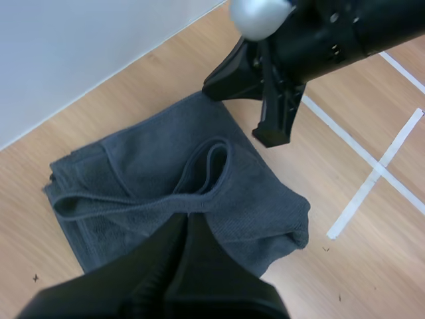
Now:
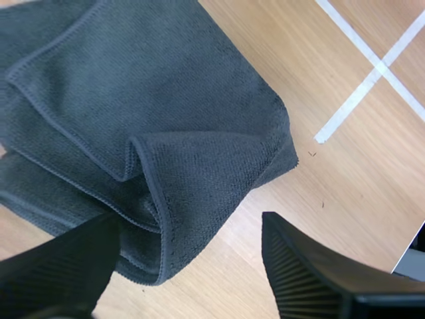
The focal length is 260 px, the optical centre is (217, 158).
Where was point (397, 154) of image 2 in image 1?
[403, 246]
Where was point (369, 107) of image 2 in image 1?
[373, 204]
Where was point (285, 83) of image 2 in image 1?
[298, 186]
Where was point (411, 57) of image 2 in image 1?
[404, 158]
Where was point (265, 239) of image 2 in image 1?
on the gripper
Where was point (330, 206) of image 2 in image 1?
[346, 299]
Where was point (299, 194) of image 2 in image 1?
[317, 288]
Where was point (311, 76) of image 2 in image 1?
[320, 179]
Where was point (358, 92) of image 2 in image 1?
[362, 191]
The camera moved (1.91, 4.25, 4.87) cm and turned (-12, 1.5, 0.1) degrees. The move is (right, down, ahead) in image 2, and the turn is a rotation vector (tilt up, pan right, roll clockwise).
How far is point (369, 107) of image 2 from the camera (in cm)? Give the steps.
Same point in image 1: (373, 204)
Lens distortion: small
With the camera's turn undone = (373, 204) rotated by (12, -1.5, -0.1) degrees = (362, 149)
Parallax in y = 149 - 107 = 42 px
Pixels from centre = 149 - 158 = -9 px
Depth = (focal length · move down - pixels from centre · move ahead) / parallax = (260 · 4.25 - (-9) · 4.87) / 42 = (1105 - (-43.83)) / 42 = 1148.83 / 42 = 27.4 cm
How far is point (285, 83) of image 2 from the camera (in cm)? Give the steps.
Same point in image 1: (298, 186)
Lens distortion: small
With the camera's turn undone = (298, 186) rotated by (12, -1.5, -0.1) degrees = (291, 131)
Parallax in y = 131 - 83 = 48 px
Pixels from centre = 131 - 158 = -27 px
Depth = (focal length · move down - pixels from centre · move ahead) / parallax = (260 · 4.25 - (-27) · 4.87) / 48 = (1105 - (-131.49)) / 48 = 1236.49 / 48 = 25.8 cm
